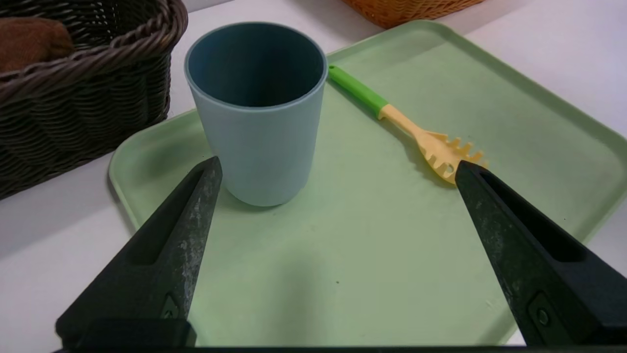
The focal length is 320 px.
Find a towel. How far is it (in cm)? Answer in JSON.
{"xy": [36, 39], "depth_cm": 20.9}
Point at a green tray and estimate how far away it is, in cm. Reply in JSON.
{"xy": [351, 267], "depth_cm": 20.9}
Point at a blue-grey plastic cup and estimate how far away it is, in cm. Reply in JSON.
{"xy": [255, 64], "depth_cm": 19.2}
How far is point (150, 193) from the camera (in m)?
0.23
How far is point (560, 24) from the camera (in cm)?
41.6
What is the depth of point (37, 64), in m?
0.16
